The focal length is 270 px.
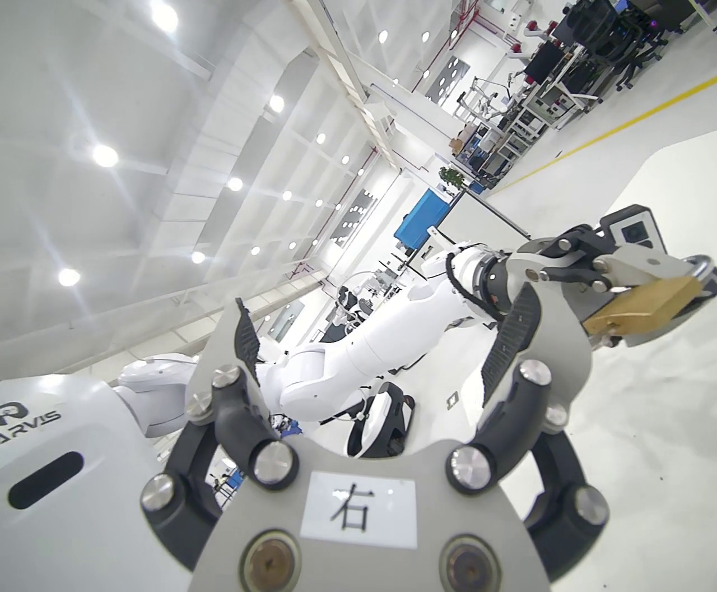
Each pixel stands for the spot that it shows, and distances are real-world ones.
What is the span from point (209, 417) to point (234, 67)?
409.3 cm

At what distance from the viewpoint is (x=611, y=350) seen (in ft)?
1.02

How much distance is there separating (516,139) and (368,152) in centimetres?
311.1

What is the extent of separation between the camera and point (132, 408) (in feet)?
1.34

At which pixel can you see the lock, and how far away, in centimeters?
(644, 306), 11.8 centimeters

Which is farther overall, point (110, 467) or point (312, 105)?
point (312, 105)

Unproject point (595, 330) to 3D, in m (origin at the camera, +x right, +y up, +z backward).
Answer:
(0.123, -0.025, -0.138)

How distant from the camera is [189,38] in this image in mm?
2496

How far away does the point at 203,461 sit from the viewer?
0.07 metres

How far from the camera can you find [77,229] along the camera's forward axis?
267.6 cm

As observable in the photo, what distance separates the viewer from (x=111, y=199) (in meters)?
2.81

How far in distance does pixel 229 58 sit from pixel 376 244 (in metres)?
4.18

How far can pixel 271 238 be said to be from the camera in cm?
549.7

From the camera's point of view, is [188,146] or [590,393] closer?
[590,393]

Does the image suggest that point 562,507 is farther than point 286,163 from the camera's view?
No

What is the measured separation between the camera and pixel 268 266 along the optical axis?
606.9cm

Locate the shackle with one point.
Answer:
(703, 271)

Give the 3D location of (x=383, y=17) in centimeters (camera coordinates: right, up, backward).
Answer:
(32.4, 426.4, -407.7)

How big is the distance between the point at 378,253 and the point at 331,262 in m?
1.19
